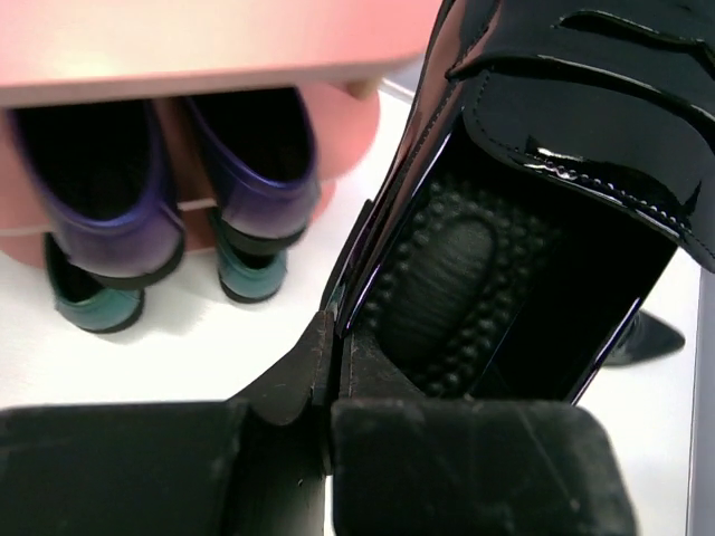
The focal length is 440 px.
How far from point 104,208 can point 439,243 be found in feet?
0.623

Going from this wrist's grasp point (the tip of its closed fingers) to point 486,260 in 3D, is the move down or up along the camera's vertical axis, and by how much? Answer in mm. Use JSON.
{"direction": "up", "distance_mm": 22}

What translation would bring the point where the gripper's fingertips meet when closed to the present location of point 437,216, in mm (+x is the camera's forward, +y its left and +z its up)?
(26, -37, 39)

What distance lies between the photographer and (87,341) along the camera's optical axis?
0.477 metres

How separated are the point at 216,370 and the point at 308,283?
0.506ft

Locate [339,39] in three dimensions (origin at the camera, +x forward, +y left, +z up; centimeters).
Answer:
(22.4, 1.1, 12.1)

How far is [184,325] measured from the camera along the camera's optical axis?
0.510 meters

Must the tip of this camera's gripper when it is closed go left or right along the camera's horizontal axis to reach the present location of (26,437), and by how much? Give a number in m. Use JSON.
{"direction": "left", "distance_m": 0.019}

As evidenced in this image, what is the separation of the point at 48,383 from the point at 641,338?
777 mm

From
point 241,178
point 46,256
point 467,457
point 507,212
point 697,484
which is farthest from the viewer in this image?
point 697,484

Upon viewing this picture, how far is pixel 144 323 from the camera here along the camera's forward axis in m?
0.497

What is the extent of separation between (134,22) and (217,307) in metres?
0.372

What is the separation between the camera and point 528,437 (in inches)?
1.24

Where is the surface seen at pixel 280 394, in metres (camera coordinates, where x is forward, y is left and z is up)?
(0.080, 0.015, -0.022)

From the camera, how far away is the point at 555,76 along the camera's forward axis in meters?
0.113

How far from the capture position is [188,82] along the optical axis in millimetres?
201

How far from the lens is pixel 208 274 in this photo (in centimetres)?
53.0

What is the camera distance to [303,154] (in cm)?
29.3

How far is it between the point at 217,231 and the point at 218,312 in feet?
0.469

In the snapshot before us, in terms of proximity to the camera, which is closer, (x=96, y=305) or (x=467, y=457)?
(x=467, y=457)

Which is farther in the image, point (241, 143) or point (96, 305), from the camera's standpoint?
point (96, 305)

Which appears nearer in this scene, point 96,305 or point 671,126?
point 671,126

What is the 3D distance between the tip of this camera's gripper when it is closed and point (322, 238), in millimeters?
442

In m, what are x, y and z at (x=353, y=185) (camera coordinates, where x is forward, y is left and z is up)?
(0.615, 0.010, 0.124)

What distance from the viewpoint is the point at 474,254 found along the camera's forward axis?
0.579ft

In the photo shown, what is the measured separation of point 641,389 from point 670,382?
6.7cm

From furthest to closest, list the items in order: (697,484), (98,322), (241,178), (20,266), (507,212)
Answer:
(697,484) → (20,266) → (98,322) → (241,178) → (507,212)
